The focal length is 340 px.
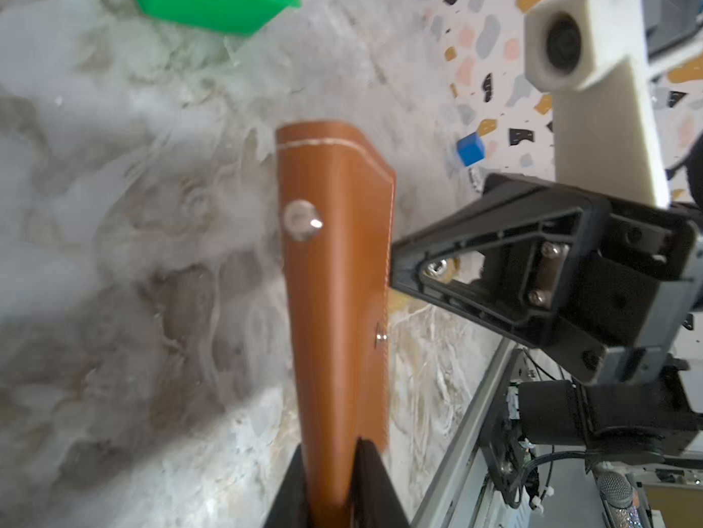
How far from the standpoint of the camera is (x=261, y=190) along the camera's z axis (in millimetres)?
205

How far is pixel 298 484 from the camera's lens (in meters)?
0.07

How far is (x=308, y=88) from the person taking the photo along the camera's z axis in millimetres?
272

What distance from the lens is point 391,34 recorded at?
0.46 metres

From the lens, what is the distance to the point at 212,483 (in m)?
0.14

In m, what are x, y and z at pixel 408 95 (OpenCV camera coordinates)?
(0.073, -0.202, 0.445)

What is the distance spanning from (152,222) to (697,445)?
0.45 m

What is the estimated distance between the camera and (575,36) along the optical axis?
0.452ft

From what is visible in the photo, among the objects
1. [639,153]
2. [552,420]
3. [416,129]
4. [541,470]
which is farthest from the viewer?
[541,470]

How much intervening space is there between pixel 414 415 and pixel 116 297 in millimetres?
219

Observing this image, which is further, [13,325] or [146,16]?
[146,16]

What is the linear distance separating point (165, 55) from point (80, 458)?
0.18 meters

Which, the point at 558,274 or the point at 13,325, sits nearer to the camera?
the point at 13,325

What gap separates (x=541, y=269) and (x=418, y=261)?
2.24 inches

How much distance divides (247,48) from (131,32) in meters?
0.08

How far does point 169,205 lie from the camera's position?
15.7cm

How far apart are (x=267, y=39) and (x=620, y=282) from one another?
0.840ft

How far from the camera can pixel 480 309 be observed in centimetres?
17.1

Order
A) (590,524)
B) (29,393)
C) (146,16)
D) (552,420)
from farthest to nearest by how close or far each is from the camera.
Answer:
(590,524)
(552,420)
(146,16)
(29,393)

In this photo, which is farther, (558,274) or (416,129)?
(416,129)

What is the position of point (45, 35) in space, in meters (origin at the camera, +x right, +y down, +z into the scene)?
(-0.125, -0.088, 0.134)

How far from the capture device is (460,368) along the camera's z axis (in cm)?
35.1

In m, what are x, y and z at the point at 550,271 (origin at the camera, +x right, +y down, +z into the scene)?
(0.089, 0.003, 0.158)
